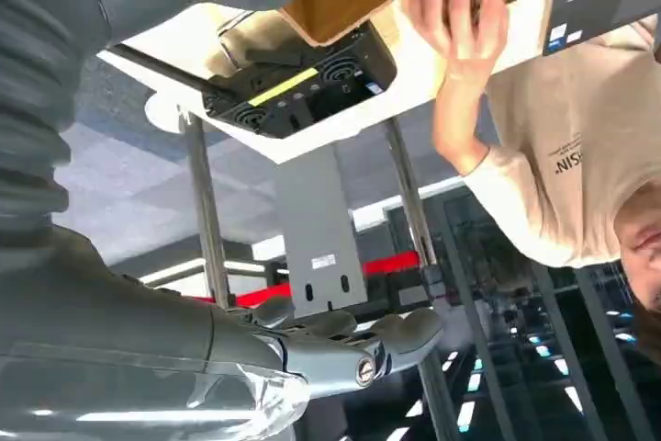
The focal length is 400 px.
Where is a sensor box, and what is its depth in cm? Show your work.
Pixel: (303, 81)
Edges: (213, 118), (382, 41)
Size in pixels = sqrt((382 - 213)**2 + (118 - 41)**2) = 186 px
Real size ~ 18.7 cm
Distance from the camera = focal length * real size / size in pixels = 400 * 18.7 / 186 = 40.2 cm
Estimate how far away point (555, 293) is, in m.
3.232
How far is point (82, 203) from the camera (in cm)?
230.6
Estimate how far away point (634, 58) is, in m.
0.716
